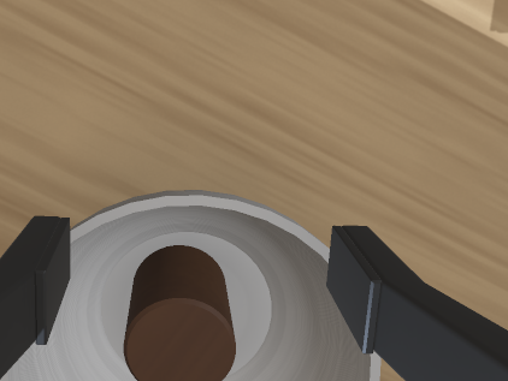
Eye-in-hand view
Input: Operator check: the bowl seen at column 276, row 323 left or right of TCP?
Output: right
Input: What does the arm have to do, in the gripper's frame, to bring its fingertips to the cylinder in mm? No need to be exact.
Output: left: 5, down: 26 and forward: 8
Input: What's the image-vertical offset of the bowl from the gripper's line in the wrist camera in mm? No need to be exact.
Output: down: 49
